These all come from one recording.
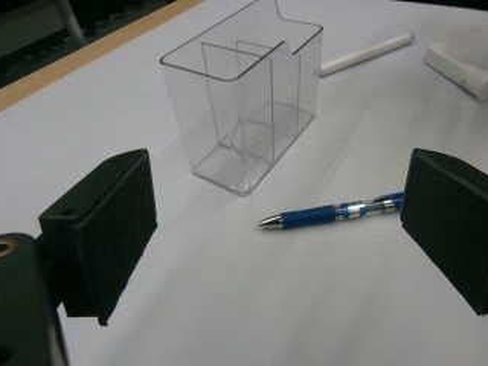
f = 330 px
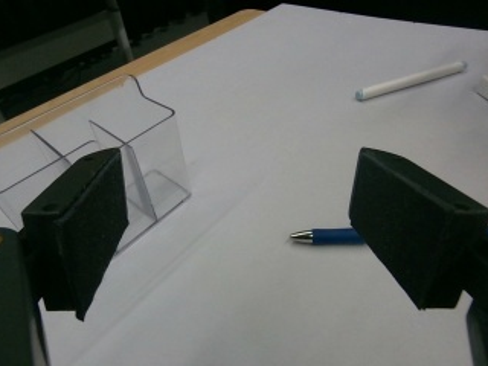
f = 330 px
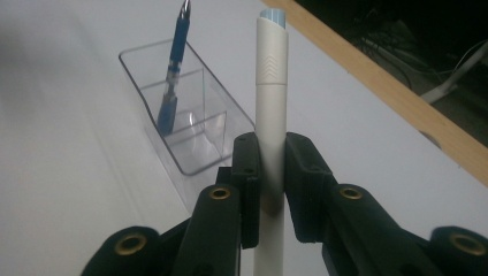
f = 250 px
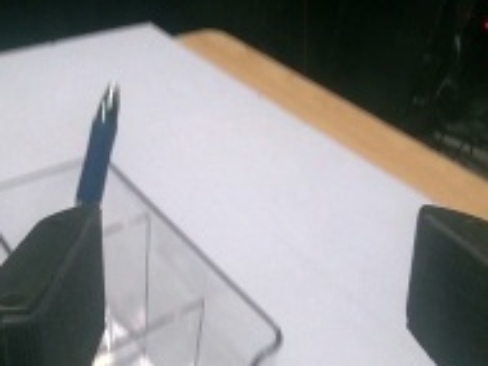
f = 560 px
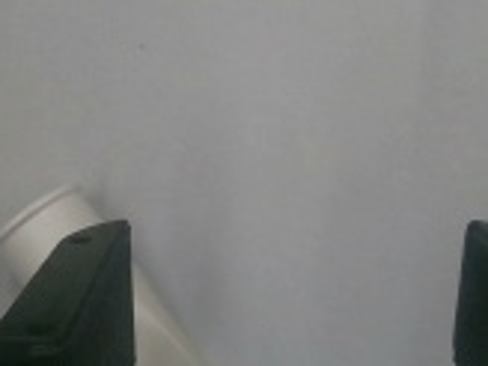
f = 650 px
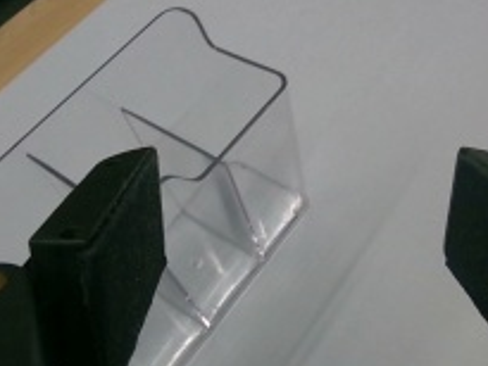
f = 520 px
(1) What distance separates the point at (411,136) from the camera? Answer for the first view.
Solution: about 0.292 m
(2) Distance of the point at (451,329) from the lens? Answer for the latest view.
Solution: about 0.215 m
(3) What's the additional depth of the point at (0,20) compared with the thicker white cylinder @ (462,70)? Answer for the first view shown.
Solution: about 1.168 m
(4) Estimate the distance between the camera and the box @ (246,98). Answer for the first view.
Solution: about 0.206 m
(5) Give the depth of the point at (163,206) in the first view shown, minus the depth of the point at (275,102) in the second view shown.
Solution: -0.140 m
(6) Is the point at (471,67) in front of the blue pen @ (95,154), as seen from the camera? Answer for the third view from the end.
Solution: no
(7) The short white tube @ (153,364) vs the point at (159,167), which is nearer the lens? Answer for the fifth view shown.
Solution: the short white tube @ (153,364)
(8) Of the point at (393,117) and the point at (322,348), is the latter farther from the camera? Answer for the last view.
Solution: no
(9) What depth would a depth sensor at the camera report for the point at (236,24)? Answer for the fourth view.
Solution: about 1.409 m
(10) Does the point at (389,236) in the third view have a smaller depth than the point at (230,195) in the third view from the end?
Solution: yes
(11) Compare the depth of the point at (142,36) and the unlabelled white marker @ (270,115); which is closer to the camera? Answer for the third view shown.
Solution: the unlabelled white marker @ (270,115)
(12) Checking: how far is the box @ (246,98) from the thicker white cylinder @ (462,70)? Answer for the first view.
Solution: about 0.258 m
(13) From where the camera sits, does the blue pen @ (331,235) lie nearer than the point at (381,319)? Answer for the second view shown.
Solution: no
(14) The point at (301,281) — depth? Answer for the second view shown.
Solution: about 0.231 m
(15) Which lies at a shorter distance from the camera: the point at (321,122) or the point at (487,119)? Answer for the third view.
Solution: the point at (321,122)
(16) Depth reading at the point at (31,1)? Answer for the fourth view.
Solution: about 0.989 m
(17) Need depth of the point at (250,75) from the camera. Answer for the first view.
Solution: about 0.200 m
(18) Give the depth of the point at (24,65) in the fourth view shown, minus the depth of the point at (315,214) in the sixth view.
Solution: 0.272 m
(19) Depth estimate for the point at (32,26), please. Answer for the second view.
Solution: about 1.470 m
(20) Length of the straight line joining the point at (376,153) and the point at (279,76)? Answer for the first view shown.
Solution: about 0.113 m
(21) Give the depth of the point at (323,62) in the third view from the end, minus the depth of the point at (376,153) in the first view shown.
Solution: 1.408 m
